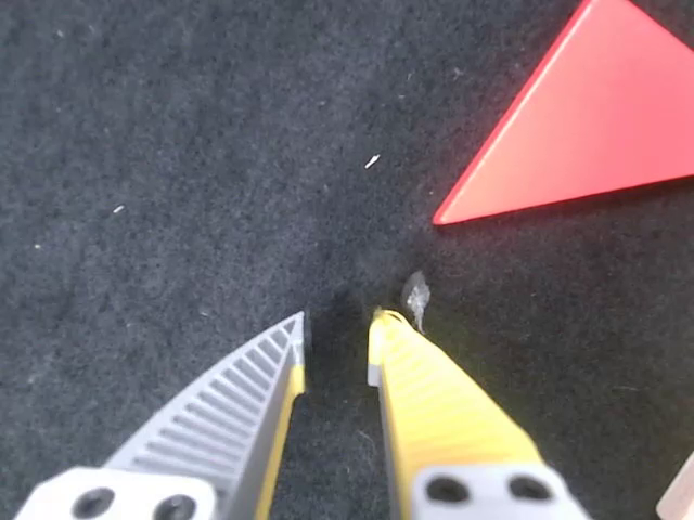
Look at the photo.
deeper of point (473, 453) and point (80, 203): point (80, 203)
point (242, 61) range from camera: 12.4cm
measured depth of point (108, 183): 12.9cm
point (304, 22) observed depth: 12.3cm
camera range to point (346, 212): 13.0cm
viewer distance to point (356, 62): 12.4cm
